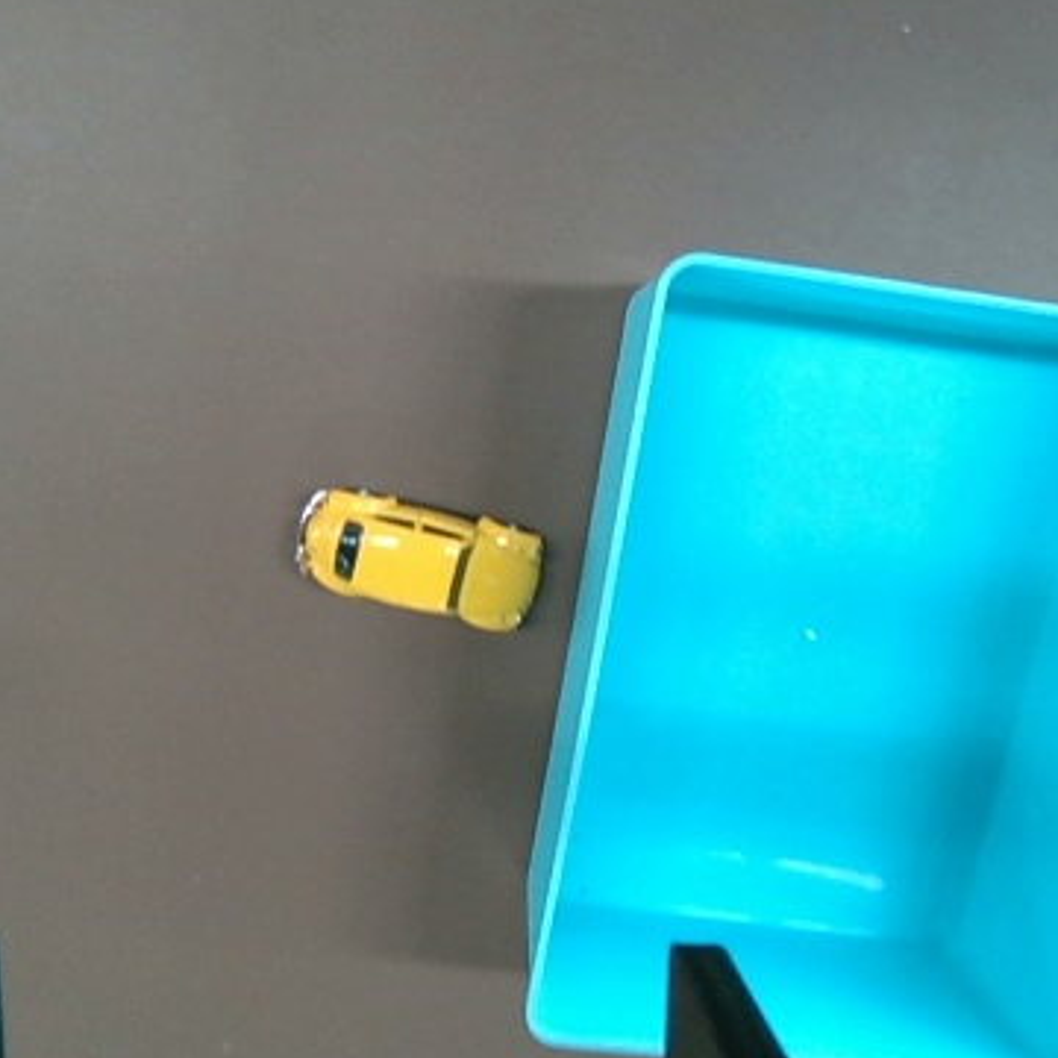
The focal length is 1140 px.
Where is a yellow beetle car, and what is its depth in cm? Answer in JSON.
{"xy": [395, 551], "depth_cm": 49.5}
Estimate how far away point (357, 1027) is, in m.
0.579
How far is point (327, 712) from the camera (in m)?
0.542
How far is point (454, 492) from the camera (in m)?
0.520
